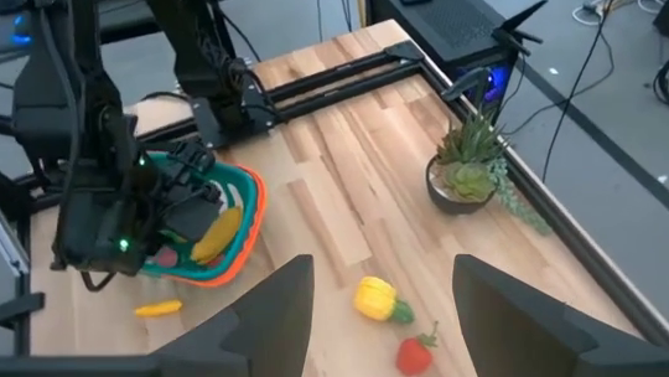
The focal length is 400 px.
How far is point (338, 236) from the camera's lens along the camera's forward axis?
59.8 cm

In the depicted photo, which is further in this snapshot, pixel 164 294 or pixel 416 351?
pixel 164 294

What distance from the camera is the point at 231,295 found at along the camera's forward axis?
0.558 m

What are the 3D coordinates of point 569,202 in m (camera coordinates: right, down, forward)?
(0.954, 0.058, 1.586)

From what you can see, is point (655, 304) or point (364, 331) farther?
point (655, 304)

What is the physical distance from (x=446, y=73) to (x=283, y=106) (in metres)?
0.540

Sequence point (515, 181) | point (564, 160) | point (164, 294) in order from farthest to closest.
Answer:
point (564, 160) > point (515, 181) > point (164, 294)

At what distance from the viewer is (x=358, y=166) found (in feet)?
2.198

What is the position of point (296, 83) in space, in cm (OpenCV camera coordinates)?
(-7.1, -19.9, 77.7)

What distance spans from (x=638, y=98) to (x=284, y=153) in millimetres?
2000

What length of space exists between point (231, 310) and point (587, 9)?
291.8 centimetres

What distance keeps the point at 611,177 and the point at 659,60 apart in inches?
35.64

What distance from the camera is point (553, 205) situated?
58.6cm

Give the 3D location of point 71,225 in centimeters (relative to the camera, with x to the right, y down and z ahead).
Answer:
(-22.2, 3.1, 34.7)

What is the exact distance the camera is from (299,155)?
694 millimetres

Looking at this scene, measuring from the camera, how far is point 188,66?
0.574 m

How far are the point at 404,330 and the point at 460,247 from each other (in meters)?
0.147

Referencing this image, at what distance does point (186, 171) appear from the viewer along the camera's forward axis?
0.490 meters

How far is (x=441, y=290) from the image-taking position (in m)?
0.537

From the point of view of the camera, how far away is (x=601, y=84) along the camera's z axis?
1958 millimetres

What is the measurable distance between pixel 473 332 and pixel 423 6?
4.191ft

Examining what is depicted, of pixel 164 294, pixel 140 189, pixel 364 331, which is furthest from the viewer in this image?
pixel 164 294

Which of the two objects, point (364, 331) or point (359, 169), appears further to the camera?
point (359, 169)
